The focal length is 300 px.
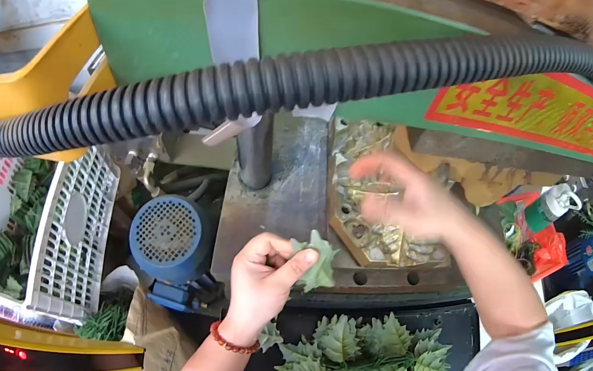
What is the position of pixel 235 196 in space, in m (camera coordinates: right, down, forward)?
(-0.094, 0.018, 0.452)

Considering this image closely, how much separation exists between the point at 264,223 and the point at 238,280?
147mm

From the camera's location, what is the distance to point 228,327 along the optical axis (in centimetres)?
28.7

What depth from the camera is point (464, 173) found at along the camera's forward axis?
172 mm

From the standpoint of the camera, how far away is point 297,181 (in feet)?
1.565

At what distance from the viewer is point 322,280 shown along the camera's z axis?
12.93 inches

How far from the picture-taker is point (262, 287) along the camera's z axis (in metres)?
0.289

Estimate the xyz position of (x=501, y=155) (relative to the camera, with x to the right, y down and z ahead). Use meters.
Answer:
(0.127, -0.015, 0.151)

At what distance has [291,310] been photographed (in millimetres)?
454

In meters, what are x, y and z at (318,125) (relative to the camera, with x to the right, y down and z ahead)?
(0.042, -0.110, 0.542)

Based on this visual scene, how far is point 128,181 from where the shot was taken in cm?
91.1

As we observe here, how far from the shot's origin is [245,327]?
0.935 ft

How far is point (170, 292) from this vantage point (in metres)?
0.645
